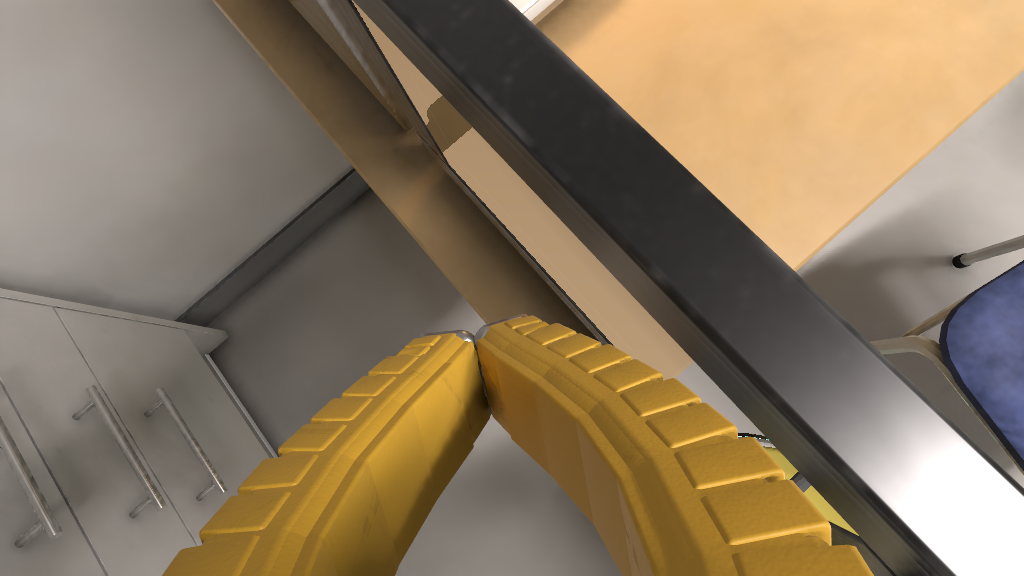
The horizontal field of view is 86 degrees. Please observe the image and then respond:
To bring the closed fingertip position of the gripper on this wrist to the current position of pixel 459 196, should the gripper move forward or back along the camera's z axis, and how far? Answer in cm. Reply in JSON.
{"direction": "forward", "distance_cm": 30.5}

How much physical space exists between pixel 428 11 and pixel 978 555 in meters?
0.204

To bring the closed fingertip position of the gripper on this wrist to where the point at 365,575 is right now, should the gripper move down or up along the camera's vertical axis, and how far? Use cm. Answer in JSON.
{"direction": "down", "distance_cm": 2.7}

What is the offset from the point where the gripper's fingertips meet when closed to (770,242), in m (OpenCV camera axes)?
(0.208, -0.060, 0.263)

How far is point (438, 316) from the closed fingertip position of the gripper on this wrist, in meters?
1.088

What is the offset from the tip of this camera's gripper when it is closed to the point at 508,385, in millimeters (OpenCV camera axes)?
(8, 0, -27)

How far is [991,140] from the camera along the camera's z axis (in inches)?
45.46

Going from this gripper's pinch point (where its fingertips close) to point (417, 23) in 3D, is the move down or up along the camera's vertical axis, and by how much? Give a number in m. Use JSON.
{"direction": "up", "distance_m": 0.108}

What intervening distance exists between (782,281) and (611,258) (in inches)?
1.94

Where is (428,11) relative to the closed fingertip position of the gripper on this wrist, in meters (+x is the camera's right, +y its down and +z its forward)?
(-0.018, -0.112, 0.008)

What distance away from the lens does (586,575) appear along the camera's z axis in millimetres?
1097

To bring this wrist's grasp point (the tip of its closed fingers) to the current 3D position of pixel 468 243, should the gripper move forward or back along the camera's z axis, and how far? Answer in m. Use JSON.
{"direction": "forward", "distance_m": 0.296}

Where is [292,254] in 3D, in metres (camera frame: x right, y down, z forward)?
(-0.523, -0.080, 1.322)

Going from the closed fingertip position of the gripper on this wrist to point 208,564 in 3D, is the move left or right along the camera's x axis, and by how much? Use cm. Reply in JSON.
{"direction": "left", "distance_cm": 3.6}

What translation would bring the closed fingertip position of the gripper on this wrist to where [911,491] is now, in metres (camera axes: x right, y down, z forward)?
(0.103, 0.023, -0.036)

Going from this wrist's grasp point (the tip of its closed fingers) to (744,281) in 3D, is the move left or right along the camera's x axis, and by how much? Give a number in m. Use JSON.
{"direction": "right", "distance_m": 0.069}

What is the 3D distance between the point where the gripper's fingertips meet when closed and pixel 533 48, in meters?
0.098

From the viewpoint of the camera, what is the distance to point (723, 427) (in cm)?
9.1

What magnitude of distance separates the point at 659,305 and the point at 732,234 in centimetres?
3.0

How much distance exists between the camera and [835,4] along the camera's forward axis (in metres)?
0.460
